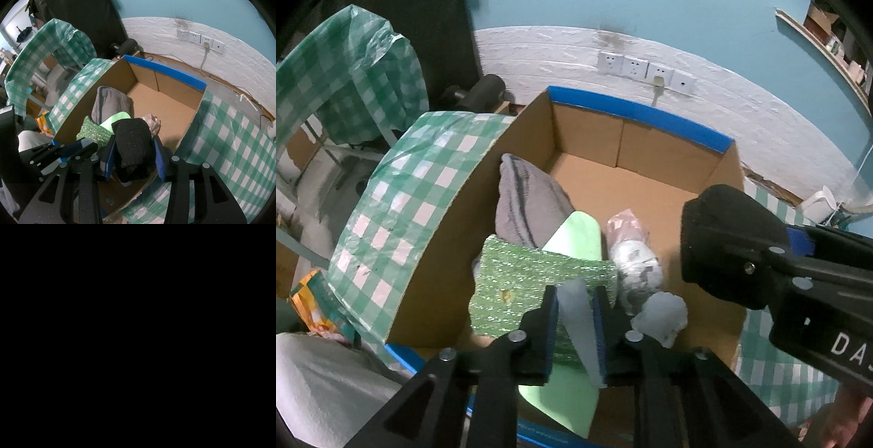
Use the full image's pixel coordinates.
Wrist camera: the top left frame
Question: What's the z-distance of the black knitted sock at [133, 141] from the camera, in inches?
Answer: Seen from the camera, the black knitted sock at [133, 141] lies at a depth of 4.0 inches.

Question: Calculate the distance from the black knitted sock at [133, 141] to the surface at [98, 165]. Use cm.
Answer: The straight-line distance between the black knitted sock at [133, 141] and the surface at [98, 165] is 4.1 centimeters.

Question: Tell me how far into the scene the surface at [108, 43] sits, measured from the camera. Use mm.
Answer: The surface at [108, 43] is at a depth of 741 millimeters.

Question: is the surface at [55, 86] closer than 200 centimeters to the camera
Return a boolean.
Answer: True

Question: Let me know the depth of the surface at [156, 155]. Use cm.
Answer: In camera coordinates, the surface at [156, 155] has a depth of 9.8 centimeters.

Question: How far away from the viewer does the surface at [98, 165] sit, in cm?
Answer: In camera coordinates, the surface at [98, 165] has a depth of 7.3 centimeters.

